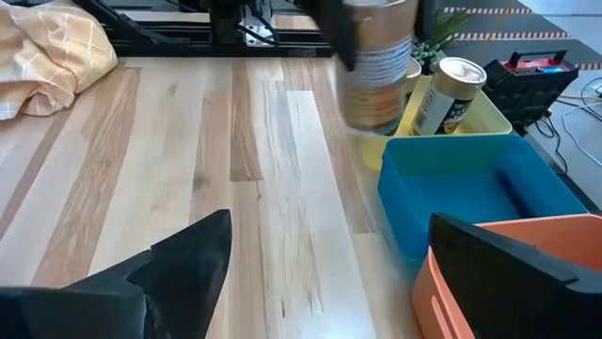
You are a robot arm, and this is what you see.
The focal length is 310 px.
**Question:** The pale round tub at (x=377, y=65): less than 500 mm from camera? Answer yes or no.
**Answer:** Yes

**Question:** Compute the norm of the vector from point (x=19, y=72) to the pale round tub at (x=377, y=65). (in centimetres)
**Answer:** 46.5 cm

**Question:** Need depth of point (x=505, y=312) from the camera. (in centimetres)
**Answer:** 7.3 cm, roughly.

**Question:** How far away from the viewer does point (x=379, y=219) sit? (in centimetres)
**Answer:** Looks like 36.3 cm.

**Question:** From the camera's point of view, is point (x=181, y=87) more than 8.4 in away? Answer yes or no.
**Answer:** Yes

